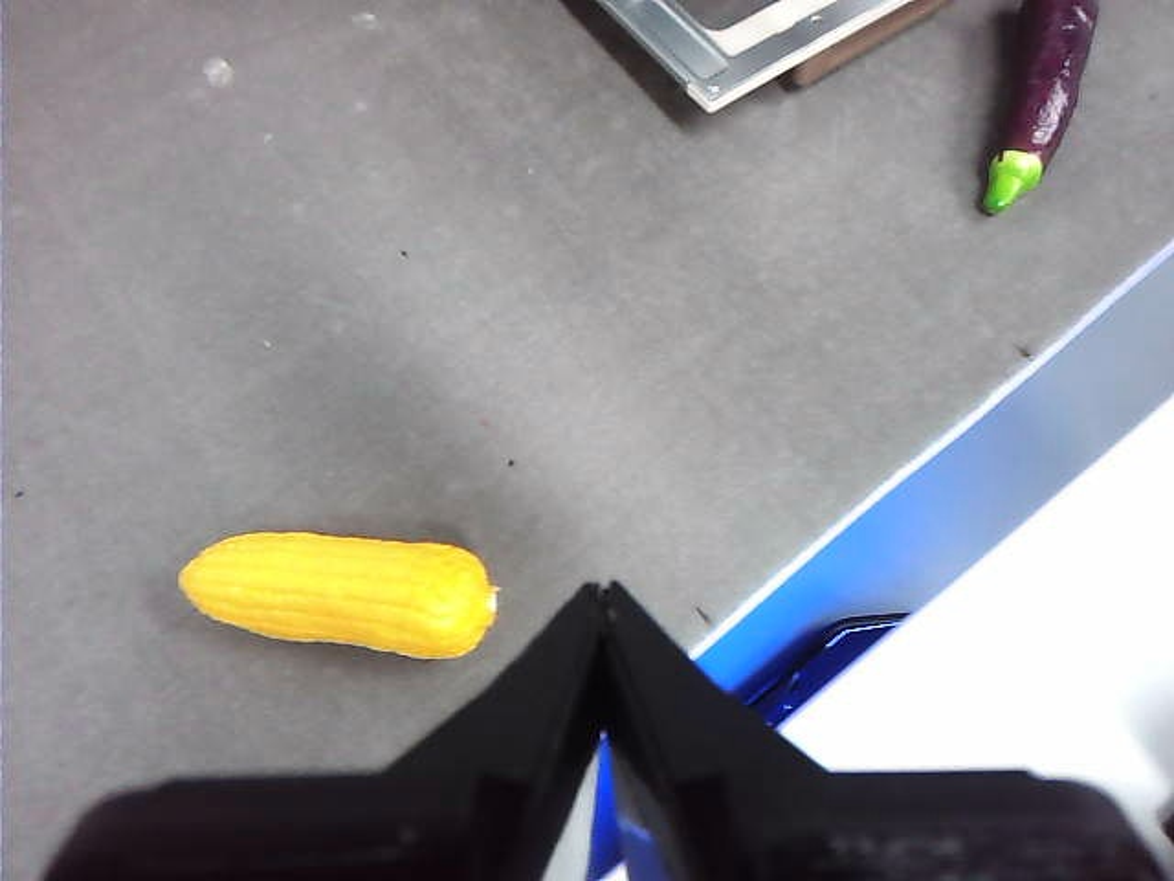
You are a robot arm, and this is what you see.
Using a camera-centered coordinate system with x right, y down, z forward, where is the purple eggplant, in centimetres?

(22.0, -14.6, 44.3)

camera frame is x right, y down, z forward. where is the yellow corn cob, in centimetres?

(-7.1, 6.4, 33.3)

